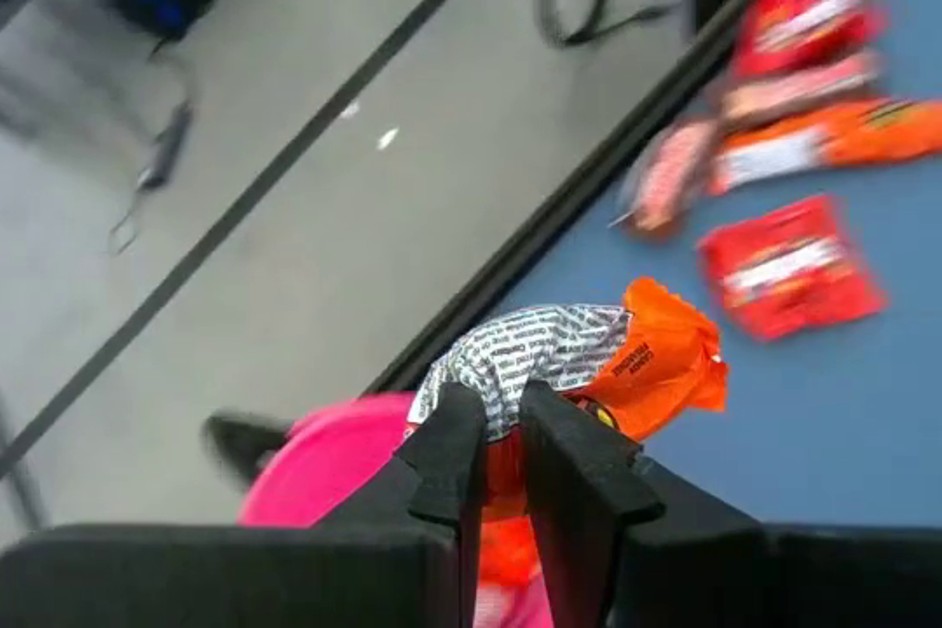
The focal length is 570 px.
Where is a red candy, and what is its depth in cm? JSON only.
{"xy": [784, 269], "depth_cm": 31.5}
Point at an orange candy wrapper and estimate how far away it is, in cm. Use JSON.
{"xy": [869, 131], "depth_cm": 31.5}
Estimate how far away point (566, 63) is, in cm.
138.1
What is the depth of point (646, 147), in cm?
36.5
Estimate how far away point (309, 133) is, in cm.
160.8
